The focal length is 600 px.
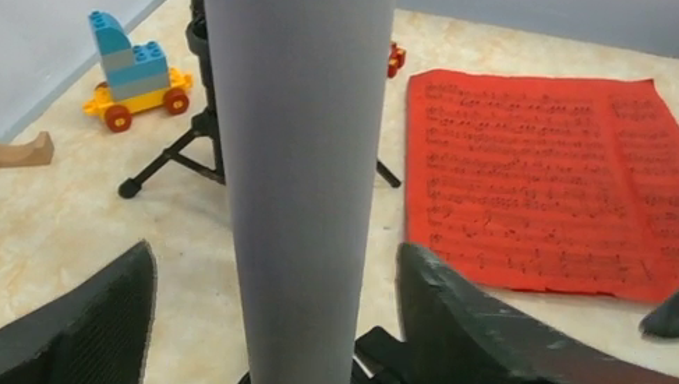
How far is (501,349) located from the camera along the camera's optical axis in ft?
0.29

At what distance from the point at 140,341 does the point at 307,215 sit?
0.07 meters

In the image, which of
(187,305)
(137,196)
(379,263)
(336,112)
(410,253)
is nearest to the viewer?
(336,112)

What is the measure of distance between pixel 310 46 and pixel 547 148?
592 millimetres

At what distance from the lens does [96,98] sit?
2.006 feet

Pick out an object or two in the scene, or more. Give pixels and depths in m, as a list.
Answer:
- blue-and-orange toy car (134,77): 0.603 m

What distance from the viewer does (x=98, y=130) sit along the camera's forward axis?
24.37 inches

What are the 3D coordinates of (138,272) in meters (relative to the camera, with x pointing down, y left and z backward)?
(0.017, 0.043, -0.124)

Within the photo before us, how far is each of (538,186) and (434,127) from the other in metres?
0.12

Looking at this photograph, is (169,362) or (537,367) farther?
(169,362)

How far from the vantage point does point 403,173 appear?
1.937 feet

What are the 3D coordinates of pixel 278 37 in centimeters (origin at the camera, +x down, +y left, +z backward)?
(-1.7, 0.7, -6.6)

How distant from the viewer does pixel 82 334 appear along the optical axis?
0.09m

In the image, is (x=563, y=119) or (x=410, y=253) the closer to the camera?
(x=410, y=253)

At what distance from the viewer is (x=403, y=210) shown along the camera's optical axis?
0.56 m

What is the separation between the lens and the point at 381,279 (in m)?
0.50

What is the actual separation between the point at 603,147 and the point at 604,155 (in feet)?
0.04

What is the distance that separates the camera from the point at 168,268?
0.50m
